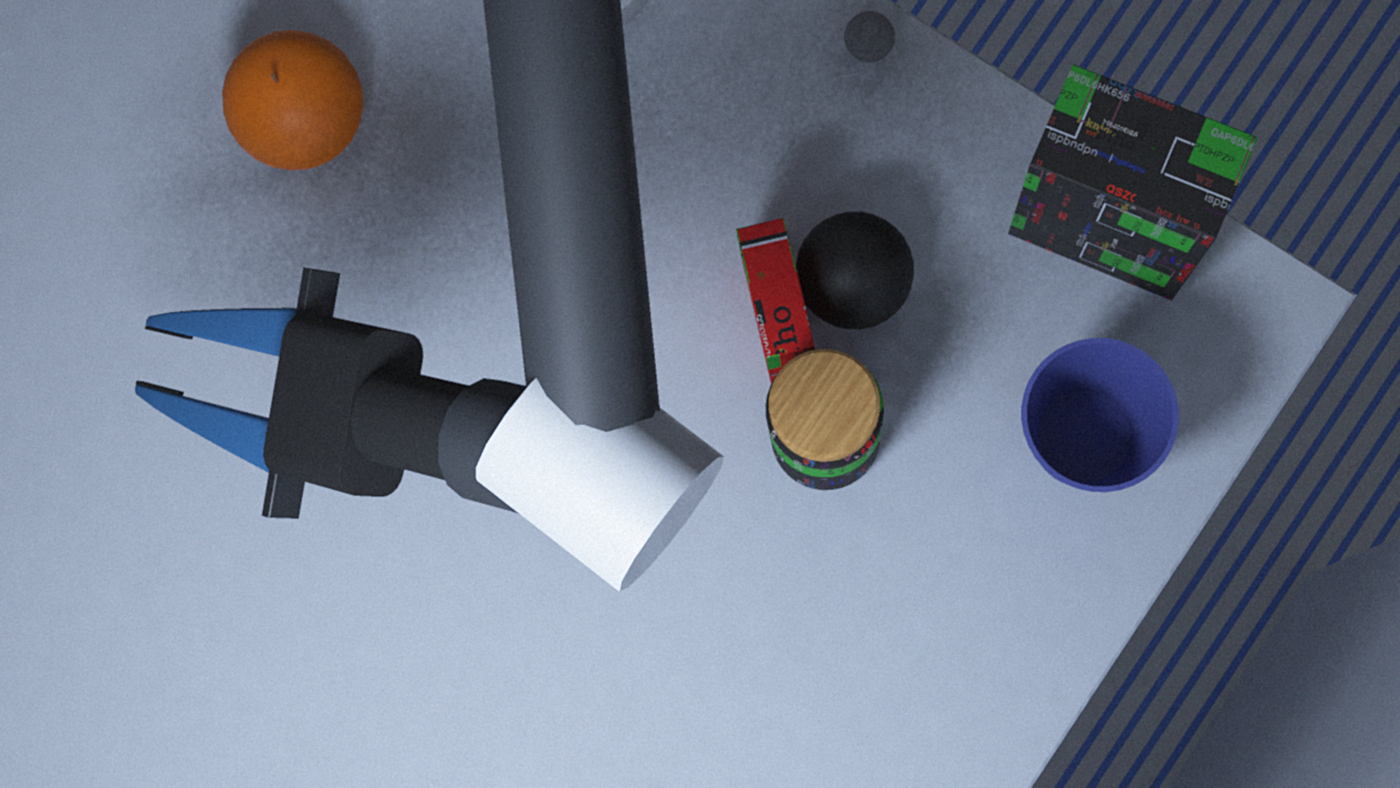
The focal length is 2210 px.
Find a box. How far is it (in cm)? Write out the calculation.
Pixel: (1129, 183)
Endpoints: (1037, 146), (1222, 222)
Span in pixels = √((1222 − 1037)² + (222 − 146)²) = 200 px
Physical span ≈ 10.0 cm
Distance = focal length × physical span ÷ span in pixels = 2210 × 10.0 ÷ 200 = 110.5 cm
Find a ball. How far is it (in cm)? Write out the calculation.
Pixel: (855, 270)
Endpoints: (842, 213), (869, 327)
Span in pixels = √((869 − 842)² + (327 − 213)²) = 117 px
Physical span ≈ 6.5 cm
Distance = focal length × physical span ÷ span in pixels = 2210 × 6.5 ÷ 117 = 122.8 cm
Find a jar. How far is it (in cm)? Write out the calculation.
Pixel: (825, 419)
Endpoints: (766, 419), (882, 419)
Span in pixels = 882 − 766 = 116 px
Physical span ≈ 6.0 cm
Distance = focal length × physical span ÷ span in pixels = 2210 × 6.0 ÷ 116 = 114.3 cm
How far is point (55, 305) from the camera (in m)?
1.301
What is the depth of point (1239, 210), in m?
2.130
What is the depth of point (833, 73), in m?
1.295
